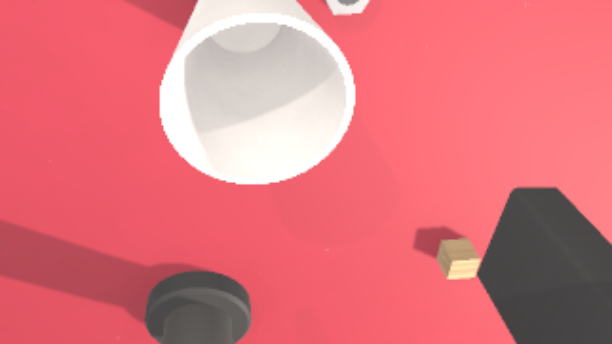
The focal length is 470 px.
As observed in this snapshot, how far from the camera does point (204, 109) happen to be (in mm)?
207

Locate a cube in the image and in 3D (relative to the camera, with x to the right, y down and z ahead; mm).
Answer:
(459, 259), at (112, 66, 382)

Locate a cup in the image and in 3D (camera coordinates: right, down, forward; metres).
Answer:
(255, 84), at (-0.028, -0.046, 0.241)

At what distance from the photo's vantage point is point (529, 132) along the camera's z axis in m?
0.342

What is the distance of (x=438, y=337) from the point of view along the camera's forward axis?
19.07 inches

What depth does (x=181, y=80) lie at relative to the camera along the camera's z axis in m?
0.189

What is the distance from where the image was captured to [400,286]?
0.427 m

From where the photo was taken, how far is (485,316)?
472 millimetres

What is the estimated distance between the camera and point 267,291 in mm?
406
